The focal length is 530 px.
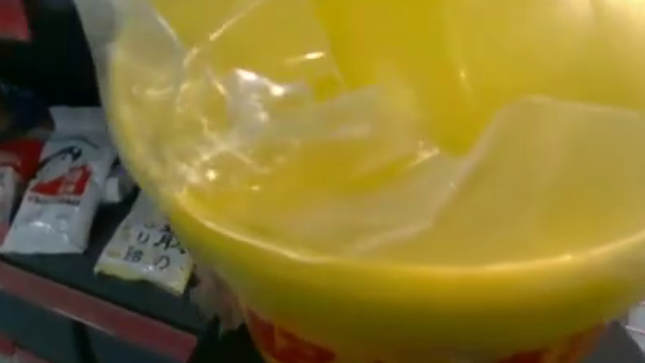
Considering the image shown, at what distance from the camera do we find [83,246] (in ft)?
2.193

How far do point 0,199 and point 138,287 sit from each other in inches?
11.02

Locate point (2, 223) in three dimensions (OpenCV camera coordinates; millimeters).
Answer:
(-418, 56, 728)

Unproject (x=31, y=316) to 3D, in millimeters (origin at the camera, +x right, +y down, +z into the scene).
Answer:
(-605, 283, 1151)

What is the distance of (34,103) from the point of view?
89.6cm

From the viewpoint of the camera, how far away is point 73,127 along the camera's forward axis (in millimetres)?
764

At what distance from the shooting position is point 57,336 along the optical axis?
43.22 inches

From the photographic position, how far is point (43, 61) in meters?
0.874

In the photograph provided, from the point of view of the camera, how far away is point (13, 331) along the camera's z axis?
1.142 m

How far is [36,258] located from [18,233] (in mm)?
46

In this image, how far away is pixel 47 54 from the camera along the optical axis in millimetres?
861

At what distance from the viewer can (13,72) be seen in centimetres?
94.2

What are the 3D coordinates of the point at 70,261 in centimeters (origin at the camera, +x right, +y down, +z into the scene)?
(-30.0, 9.6, 65.9)

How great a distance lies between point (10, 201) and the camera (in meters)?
0.740
